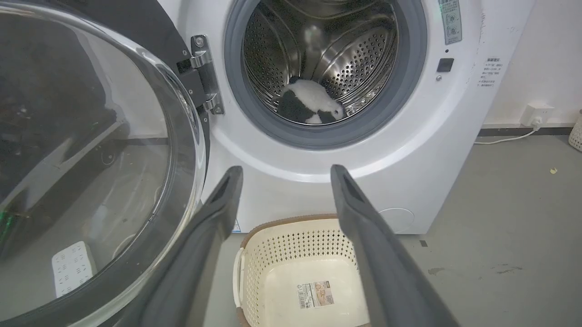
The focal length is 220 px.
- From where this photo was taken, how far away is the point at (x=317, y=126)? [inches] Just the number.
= 20.3
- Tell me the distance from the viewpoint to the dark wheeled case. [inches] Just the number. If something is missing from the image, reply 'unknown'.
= unknown
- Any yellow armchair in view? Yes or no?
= no
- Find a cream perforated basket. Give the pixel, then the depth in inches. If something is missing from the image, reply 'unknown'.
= (x=248, y=255), 19.7 inches
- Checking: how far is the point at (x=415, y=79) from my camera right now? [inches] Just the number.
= 15.2
